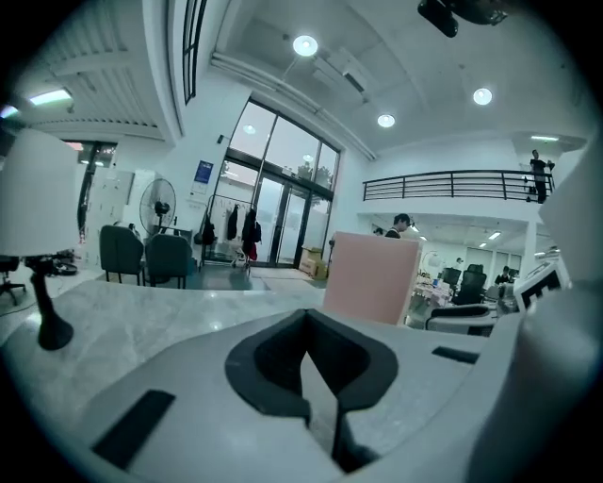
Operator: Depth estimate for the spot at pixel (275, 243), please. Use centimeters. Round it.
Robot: Around 387 cm.
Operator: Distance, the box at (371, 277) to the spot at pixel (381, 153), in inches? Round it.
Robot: About 251 in.
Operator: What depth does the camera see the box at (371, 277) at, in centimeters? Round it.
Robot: 38 cm.
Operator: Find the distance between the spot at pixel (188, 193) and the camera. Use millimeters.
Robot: Somewhere near 2328 mm.
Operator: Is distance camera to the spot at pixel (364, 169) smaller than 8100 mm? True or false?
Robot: true
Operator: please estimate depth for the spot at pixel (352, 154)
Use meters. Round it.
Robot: I'd estimate 4.76 m.
